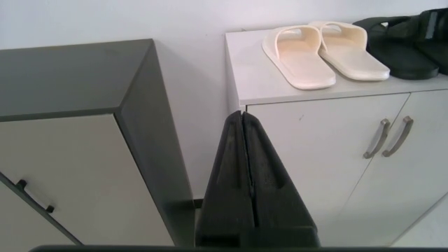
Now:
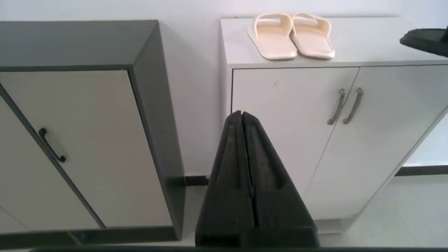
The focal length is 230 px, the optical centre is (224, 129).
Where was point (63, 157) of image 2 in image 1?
[51, 207]
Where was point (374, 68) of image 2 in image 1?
[430, 93]
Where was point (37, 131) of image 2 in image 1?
[16, 184]
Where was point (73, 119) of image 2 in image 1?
[56, 169]
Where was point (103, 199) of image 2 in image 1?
[104, 244]
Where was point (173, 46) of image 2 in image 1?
[173, 66]
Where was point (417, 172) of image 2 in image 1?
out of view
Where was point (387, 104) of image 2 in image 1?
[442, 133]
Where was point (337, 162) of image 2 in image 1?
[372, 196]
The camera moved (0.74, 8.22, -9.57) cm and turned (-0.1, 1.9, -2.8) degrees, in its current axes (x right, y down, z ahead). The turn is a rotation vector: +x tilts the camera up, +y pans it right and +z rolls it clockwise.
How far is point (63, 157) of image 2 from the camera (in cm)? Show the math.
Same point in image 1: (51, 207)
Lens distortion: small
With the camera's turn undone = (51, 207) rotated by (0.1, -1.9, 2.8) degrees = (35, 200)
Shift in y = 200 − 157 = 43 px
Pixels from centre = 200 − 129 = 71 px
Depth = (focal length × move down − pixels from centre × move ahead) / shift = (230 × 8.22 − 71 × (-9.57)) / 43 = (1890.6 − (-679.47)) / 43 = 2570.07 / 43 = 59.8 cm
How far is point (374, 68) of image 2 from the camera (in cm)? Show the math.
Same point in image 1: (430, 93)
Lens distortion: small
With the camera's turn undone = (430, 93) rotated by (0.1, -1.9, 2.8) degrees = (418, 103)
Shift in x = 418 − 374 = 44 px
Pixels from centre = 418 − 224 = 194 px
Depth = (focal length × move right − pixels from centre × move ahead) / shift = (230 × 0.74 − 194 × (-9.57)) / 44 = (170.2 − (-1856.58)) / 44 = 2026.78 / 44 = 46.1 cm
